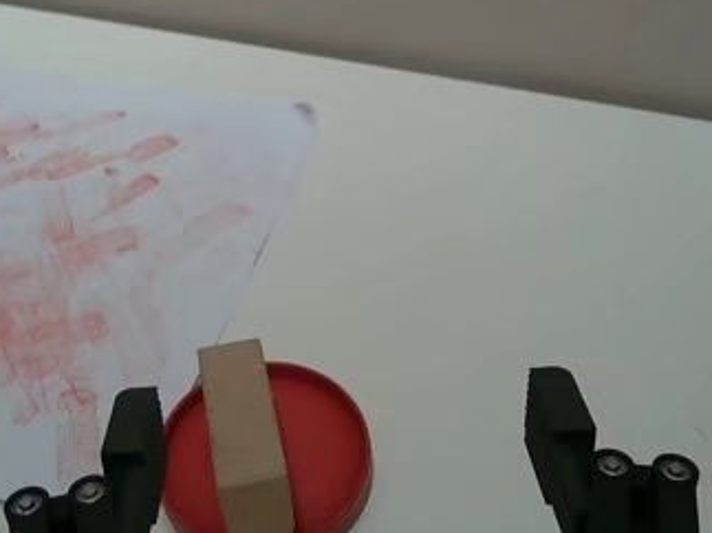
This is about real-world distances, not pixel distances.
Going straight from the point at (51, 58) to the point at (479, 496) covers 28.5 centimeters.
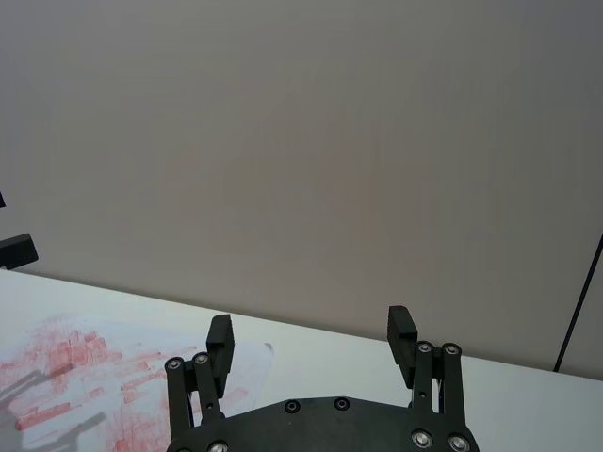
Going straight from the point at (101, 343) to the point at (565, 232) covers 48.1 centimeters.
